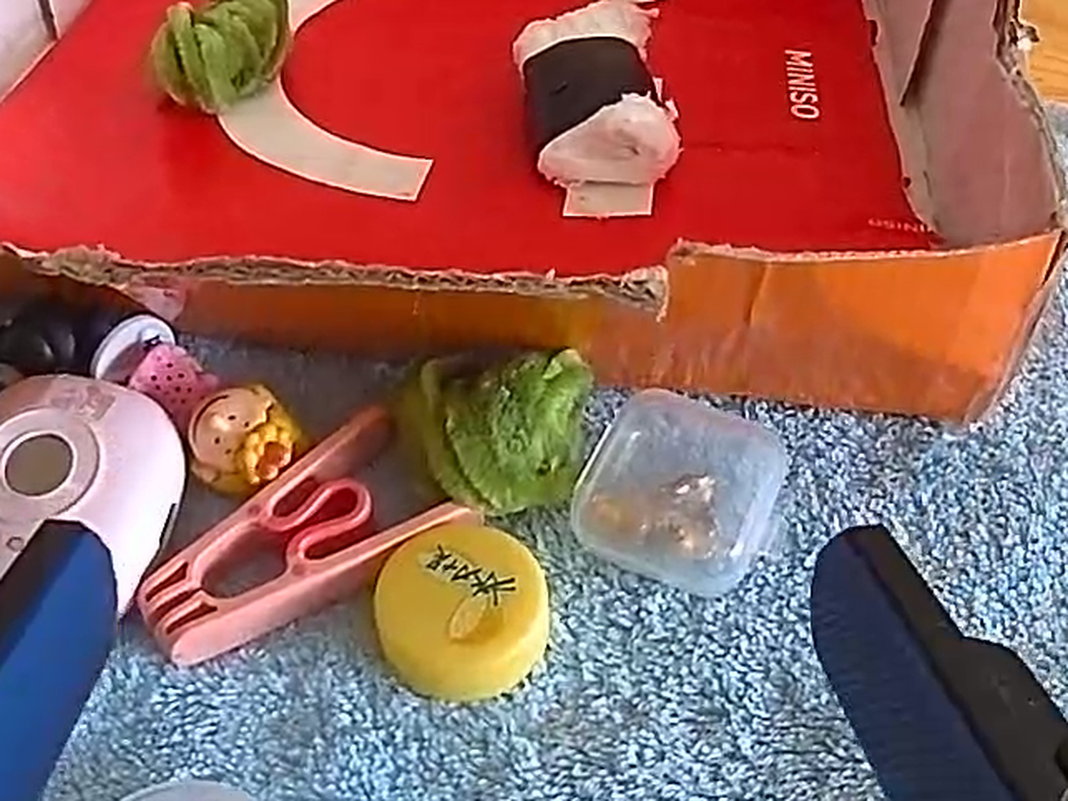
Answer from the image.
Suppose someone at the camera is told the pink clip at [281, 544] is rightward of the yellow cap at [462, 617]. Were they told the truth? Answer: No.
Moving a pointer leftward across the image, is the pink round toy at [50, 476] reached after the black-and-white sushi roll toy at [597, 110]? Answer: Yes.
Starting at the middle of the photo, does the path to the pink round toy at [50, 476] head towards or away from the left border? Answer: Towards.
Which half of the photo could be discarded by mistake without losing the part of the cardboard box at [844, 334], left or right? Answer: Left.
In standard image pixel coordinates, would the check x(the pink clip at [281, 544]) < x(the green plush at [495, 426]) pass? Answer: Yes.
